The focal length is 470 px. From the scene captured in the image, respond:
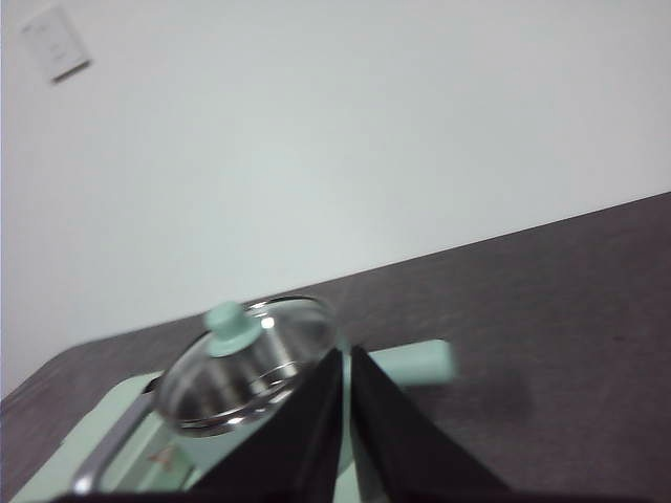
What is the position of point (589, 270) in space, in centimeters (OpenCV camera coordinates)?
(29.2, 2.5, 56.5)

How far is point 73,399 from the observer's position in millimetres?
793

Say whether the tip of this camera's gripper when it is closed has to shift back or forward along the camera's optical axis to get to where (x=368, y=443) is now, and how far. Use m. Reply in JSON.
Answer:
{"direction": "back", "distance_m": 0.032}

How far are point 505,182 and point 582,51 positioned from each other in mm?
194

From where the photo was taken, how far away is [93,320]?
1.01 m

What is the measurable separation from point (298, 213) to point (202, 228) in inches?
7.35

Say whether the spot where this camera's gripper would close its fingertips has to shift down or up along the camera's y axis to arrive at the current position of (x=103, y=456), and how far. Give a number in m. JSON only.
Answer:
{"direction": "down", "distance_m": 0.131}

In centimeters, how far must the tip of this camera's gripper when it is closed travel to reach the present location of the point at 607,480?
30.8

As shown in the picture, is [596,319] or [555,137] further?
[555,137]

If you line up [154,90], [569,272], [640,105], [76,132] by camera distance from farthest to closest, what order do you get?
[76,132] → [154,90] → [640,105] → [569,272]

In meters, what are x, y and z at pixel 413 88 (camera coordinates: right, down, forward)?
(0.100, -0.233, 0.681)

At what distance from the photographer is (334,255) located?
2.687 feet

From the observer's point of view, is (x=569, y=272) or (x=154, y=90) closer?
(x=569, y=272)

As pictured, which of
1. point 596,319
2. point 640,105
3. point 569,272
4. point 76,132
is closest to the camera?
point 596,319

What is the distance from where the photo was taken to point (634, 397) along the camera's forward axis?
1.259 ft

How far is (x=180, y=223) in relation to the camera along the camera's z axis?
2.823 ft

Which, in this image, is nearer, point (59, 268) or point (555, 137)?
point (555, 137)

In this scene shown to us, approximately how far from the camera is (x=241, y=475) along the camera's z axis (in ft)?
0.23

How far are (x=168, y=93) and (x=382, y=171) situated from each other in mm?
367

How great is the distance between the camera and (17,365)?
44.23 inches

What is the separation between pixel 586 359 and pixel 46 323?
1.06 m

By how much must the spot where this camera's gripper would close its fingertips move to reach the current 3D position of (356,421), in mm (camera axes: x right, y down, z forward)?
(2, 8, -20)

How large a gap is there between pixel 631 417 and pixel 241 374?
0.990 ft

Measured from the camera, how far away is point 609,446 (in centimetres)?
35.5

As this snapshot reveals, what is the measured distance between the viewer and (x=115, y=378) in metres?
0.81

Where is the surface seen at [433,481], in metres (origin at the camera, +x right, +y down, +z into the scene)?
(0.013, 0.033, 0.068)

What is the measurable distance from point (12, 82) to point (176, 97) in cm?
31.3
